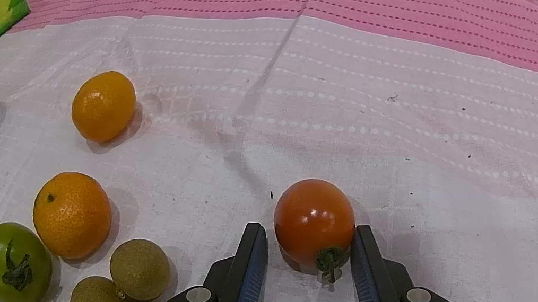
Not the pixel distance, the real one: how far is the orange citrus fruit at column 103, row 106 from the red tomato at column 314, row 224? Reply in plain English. Somewhere around 12.1 cm.
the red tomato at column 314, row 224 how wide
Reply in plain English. That'd be about 2.8 cm.
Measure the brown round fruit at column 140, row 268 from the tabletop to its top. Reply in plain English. Its top is 1.9 cm up.
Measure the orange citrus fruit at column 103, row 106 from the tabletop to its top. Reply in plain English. Its top is 2.9 cm up.
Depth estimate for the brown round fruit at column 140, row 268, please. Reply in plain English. 9.8 cm, roughly.
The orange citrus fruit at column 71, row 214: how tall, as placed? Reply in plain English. It's 2.7 cm tall.
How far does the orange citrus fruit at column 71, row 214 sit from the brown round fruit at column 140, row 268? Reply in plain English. Estimated: 4.0 cm.
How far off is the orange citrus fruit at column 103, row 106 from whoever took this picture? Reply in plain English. About 14.2 cm from the camera.
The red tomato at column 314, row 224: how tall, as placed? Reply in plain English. I'd say 2.6 cm.
